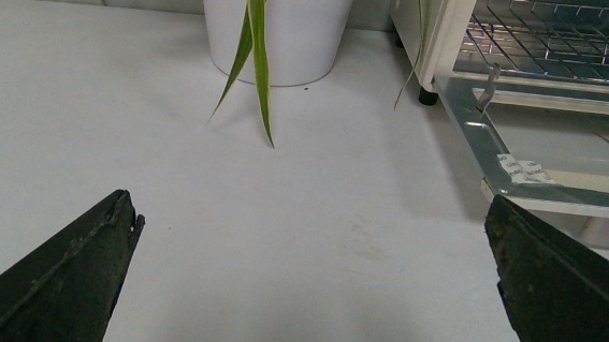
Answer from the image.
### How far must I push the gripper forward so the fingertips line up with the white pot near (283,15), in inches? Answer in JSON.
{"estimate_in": 11.9}

